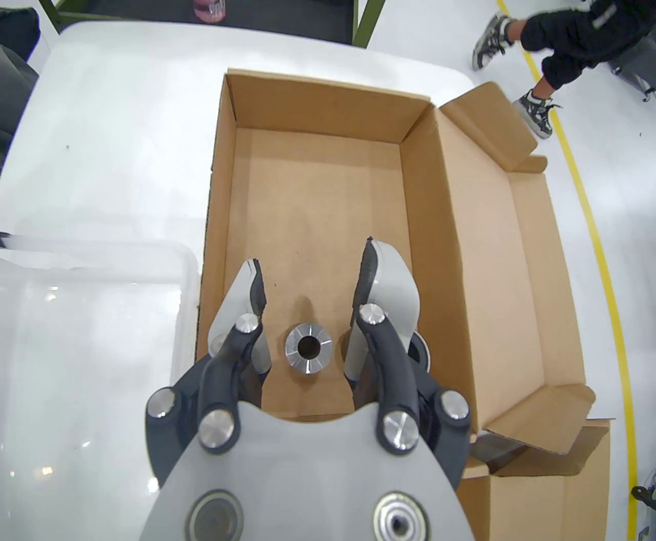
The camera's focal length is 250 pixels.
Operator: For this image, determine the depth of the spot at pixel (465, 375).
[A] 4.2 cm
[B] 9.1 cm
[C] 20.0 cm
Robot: [C] 20.0 cm
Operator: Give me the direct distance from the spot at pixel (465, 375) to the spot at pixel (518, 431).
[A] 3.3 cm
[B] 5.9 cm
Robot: [B] 5.9 cm
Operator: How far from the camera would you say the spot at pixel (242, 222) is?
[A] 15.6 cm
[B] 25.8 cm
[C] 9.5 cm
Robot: [B] 25.8 cm
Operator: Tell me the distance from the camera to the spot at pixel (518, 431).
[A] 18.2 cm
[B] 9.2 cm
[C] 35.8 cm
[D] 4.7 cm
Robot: [A] 18.2 cm
